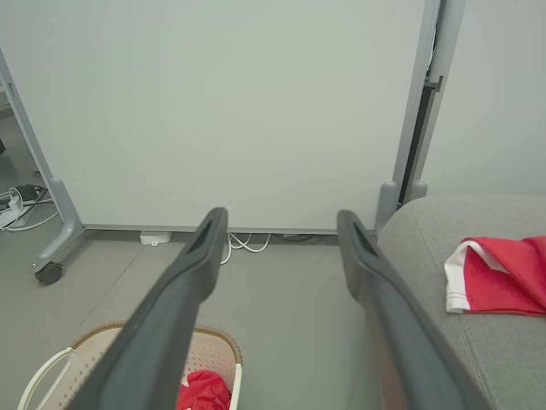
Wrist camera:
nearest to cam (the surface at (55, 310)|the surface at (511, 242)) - The surface at (511, 242).
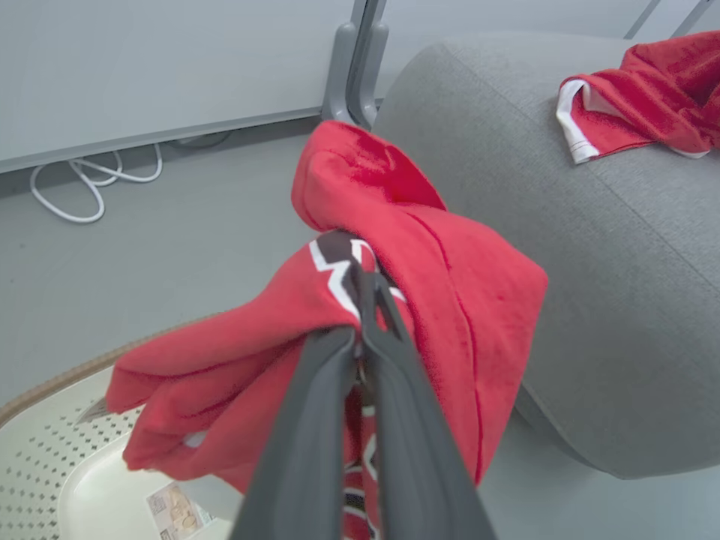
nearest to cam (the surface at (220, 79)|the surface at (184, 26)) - The surface at (184, 26).
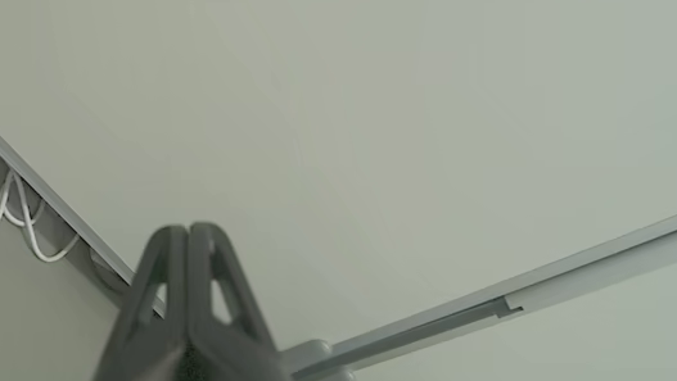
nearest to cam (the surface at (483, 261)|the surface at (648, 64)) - The surface at (648, 64).
